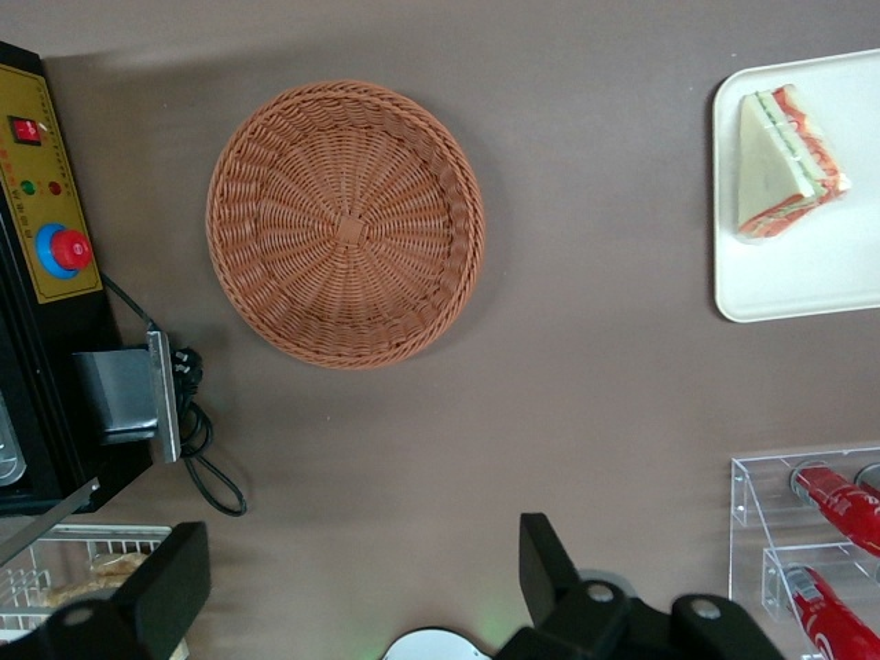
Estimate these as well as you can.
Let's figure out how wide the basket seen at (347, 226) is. About 0.290 metres.
